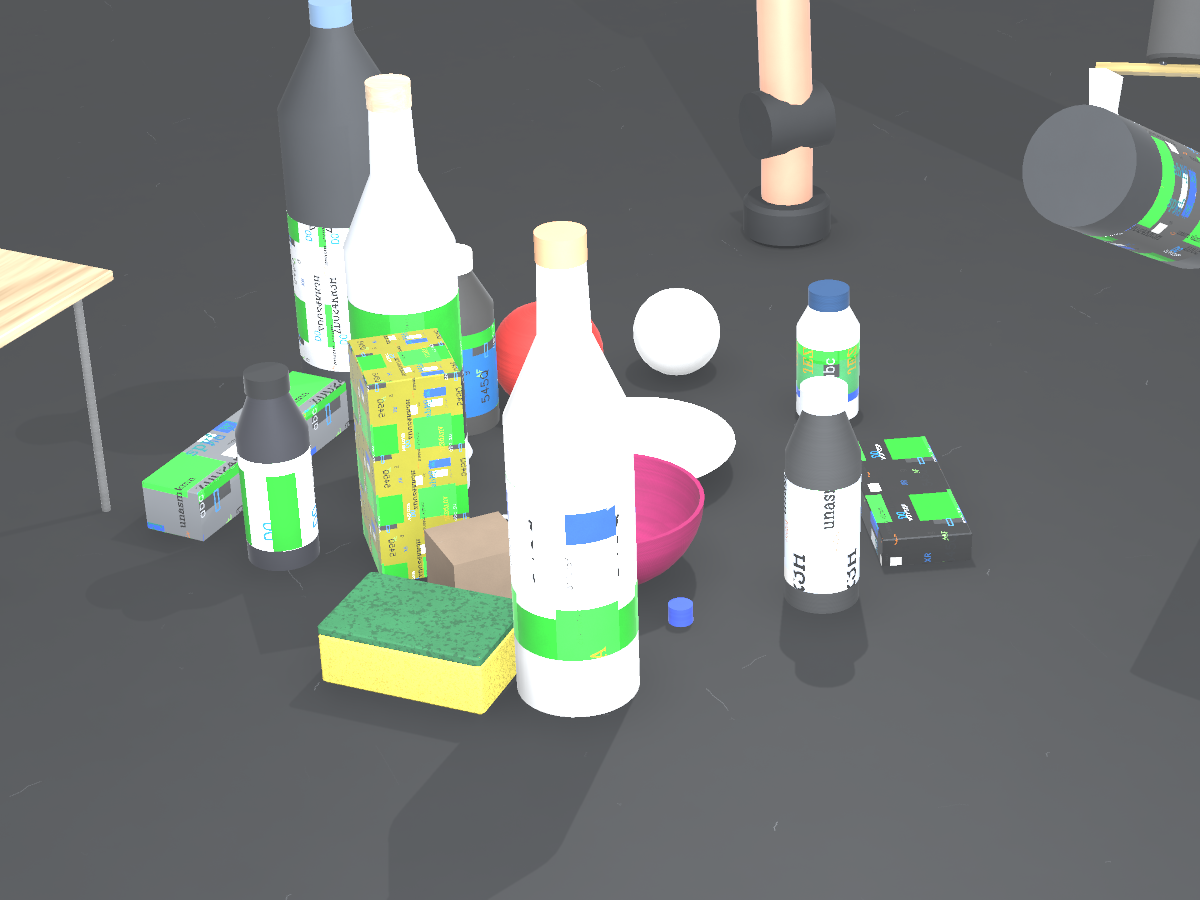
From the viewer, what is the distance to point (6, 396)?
1.93 meters

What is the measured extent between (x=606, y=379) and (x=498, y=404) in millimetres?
434

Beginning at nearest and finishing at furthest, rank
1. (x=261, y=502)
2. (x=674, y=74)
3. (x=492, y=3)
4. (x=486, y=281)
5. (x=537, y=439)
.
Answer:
(x=537, y=439) < (x=261, y=502) < (x=486, y=281) < (x=674, y=74) < (x=492, y=3)

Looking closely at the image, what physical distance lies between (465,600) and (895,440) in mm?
378

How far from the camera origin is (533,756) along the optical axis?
4.838 ft

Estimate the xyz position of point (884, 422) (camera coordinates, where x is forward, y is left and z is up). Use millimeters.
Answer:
(1844, -210, 20)

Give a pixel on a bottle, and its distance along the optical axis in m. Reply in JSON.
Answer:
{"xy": [822, 502], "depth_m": 1.569}

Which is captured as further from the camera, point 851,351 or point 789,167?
point 789,167

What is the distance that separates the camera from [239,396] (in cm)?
191.6

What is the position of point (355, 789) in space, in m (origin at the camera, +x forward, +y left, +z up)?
(1.450, 0.142, -0.197)

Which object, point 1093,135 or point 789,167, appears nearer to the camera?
point 1093,135

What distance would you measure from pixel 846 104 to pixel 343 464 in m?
0.85

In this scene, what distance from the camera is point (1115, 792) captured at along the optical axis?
1.43m

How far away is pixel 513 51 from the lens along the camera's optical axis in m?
2.63

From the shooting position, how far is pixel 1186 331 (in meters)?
1.97

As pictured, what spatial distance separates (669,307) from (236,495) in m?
0.37

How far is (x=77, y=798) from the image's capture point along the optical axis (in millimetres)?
1451

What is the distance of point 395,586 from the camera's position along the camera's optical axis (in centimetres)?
157.4

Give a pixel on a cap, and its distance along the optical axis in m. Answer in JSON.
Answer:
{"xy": [680, 612], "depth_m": 1.592}
